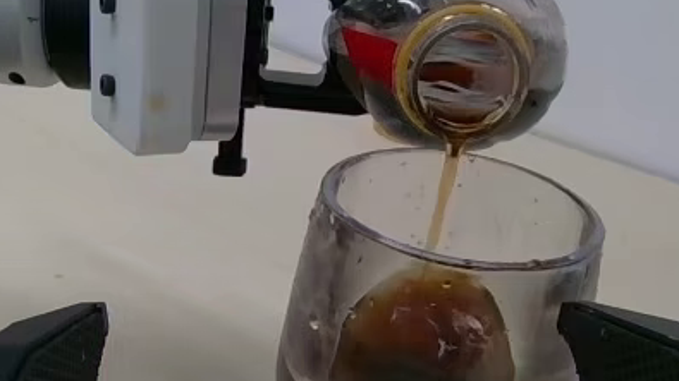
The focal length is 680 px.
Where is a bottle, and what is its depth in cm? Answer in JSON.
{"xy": [489, 26], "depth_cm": 14.4}
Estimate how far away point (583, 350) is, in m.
0.100
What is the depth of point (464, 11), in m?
0.144
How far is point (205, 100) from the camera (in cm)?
19.4
